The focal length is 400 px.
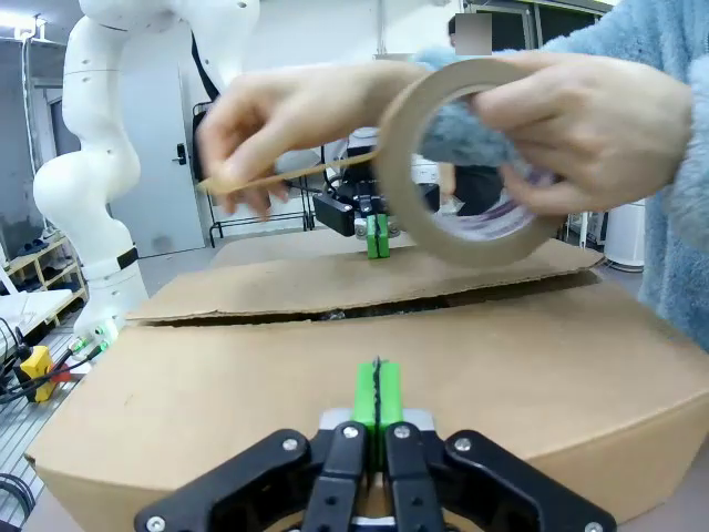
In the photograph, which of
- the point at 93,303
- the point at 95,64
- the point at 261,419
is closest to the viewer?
the point at 261,419

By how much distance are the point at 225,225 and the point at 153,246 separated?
2.712 feet

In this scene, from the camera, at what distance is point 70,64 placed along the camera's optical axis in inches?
18.09

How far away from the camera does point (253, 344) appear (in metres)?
0.22

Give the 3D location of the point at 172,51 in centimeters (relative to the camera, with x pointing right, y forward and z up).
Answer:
(-179.8, 315.5, 219.7)

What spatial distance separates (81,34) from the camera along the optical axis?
44.3 centimetres

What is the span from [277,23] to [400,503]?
417.1 centimetres

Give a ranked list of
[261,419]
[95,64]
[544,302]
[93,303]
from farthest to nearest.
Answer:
[93,303] > [95,64] > [544,302] > [261,419]

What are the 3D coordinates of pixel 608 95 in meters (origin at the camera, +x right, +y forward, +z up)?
(0.120, 0.147, 0.085)

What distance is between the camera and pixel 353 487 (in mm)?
86

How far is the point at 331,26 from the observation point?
3.37 m

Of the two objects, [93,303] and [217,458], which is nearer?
[217,458]

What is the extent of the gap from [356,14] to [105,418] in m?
4.17

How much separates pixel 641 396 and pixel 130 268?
0.73 m

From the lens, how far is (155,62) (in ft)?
10.36

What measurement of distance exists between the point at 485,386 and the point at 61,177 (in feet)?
2.04

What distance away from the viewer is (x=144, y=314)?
25.9cm

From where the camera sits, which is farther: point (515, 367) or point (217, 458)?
point (515, 367)

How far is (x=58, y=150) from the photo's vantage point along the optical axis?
135.18 inches

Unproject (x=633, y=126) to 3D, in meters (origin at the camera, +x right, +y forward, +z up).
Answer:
(0.133, 0.147, 0.071)

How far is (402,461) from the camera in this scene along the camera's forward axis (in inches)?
3.70

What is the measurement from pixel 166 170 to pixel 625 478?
161.04 inches

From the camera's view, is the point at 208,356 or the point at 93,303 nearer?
the point at 208,356
